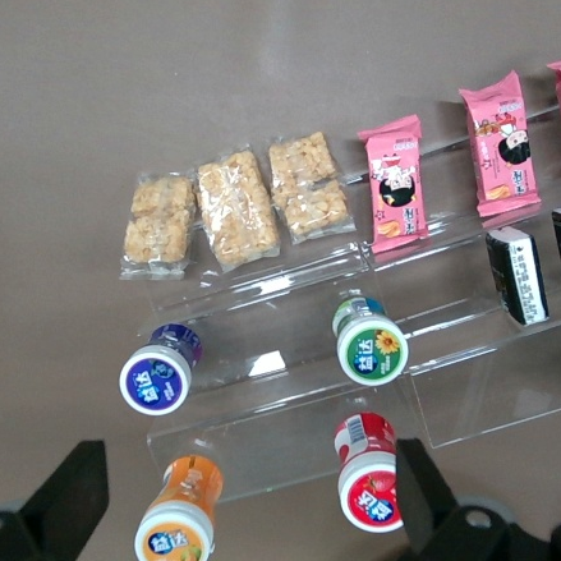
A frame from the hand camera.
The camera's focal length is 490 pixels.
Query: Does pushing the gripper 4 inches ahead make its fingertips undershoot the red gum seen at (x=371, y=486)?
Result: Yes
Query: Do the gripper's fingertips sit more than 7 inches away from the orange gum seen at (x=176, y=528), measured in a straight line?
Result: Yes
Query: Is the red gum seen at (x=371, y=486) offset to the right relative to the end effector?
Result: Yes
